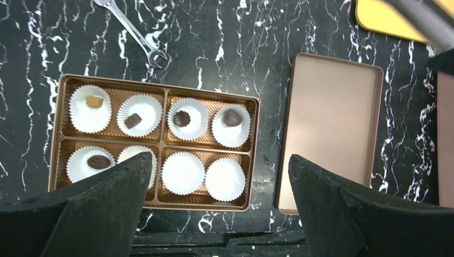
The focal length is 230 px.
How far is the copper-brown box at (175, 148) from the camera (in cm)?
36.8
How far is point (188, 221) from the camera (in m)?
0.439
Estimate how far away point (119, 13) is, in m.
0.408
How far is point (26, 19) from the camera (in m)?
0.387
